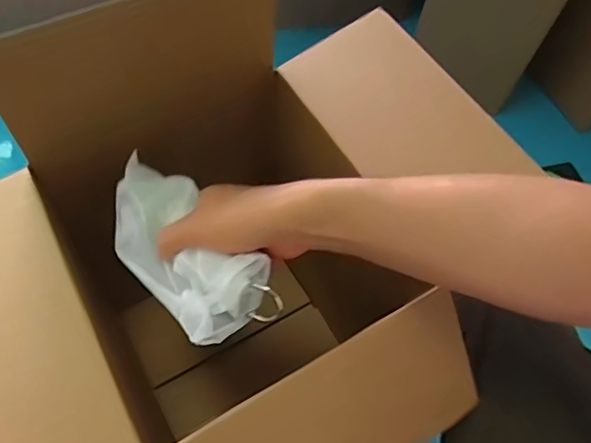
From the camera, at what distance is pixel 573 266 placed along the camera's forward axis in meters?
0.32

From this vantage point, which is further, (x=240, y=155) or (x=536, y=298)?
(x=240, y=155)

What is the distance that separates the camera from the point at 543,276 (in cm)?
33.6

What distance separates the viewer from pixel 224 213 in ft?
1.26

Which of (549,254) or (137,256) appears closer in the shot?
(549,254)

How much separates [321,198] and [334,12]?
1.29 metres

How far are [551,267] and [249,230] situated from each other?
0.674ft

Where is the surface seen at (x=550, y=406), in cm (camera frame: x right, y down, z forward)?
(23.1, 16.8, 47.2)

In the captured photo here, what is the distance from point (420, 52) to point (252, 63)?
178 millimetres

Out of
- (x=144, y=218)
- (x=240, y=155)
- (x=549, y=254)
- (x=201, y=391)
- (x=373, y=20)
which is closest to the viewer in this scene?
(x=549, y=254)

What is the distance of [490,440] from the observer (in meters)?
0.48

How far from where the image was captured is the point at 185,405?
2.448ft

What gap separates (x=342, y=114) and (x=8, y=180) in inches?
12.90

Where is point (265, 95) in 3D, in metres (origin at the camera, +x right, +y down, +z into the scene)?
(-0.035, -0.144, 0.587)

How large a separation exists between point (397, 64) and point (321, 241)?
0.23 metres

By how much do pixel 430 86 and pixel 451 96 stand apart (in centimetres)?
2.2

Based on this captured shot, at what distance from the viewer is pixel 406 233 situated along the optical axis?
0.36 m

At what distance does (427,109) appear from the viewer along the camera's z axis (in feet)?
1.56

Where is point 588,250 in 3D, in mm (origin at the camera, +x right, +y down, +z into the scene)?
(178, 17, 317)

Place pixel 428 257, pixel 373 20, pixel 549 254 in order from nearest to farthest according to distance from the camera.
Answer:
pixel 549 254, pixel 428 257, pixel 373 20

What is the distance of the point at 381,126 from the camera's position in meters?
0.50

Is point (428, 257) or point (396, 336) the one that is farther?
point (396, 336)

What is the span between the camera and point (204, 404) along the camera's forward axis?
756mm
